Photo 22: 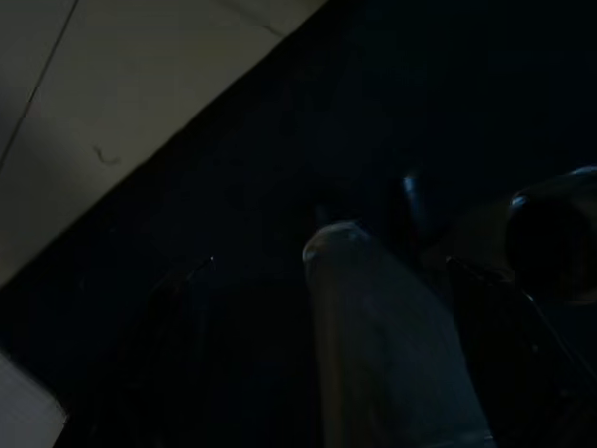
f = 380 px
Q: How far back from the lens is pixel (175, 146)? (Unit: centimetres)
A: approximately 60.9 cm
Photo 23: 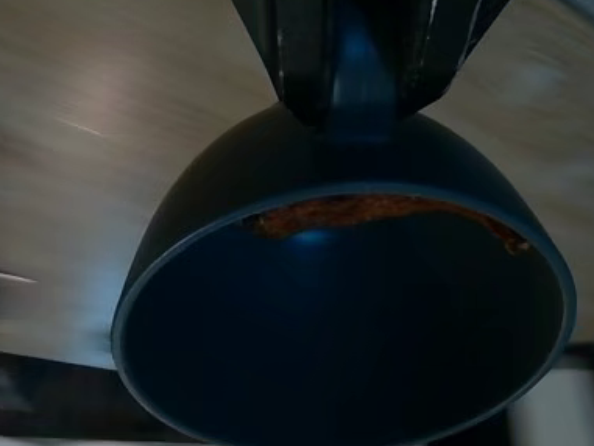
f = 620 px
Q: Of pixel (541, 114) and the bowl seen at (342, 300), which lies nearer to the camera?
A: the bowl seen at (342, 300)
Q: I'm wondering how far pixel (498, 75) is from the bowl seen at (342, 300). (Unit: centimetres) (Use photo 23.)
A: approximately 18.7 cm
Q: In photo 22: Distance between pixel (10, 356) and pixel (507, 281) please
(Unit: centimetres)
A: approximately 78.8 cm
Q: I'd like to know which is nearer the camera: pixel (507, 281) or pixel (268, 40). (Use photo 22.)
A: pixel (507, 281)
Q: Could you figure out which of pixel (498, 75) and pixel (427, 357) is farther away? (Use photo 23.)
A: pixel (498, 75)
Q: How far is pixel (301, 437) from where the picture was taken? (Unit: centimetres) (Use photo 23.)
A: approximately 16.3 cm
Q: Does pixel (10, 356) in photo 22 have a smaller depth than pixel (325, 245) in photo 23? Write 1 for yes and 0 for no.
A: 0
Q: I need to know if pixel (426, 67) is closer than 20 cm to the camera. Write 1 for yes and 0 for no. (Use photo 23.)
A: 1
